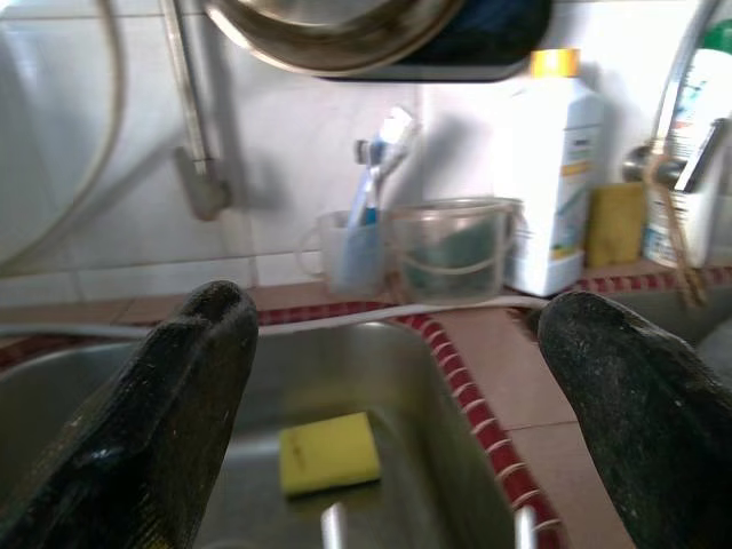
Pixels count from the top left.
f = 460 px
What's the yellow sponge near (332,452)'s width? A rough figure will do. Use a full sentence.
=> The width of the yellow sponge near (332,452) is 7 cm.
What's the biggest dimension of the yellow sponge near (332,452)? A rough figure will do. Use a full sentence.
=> In the real world, the longest dimension of the yellow sponge near (332,452) is about 9 cm.
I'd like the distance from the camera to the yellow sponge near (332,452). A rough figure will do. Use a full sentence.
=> The z-distance from the camera to the yellow sponge near (332,452) is 44 cm.
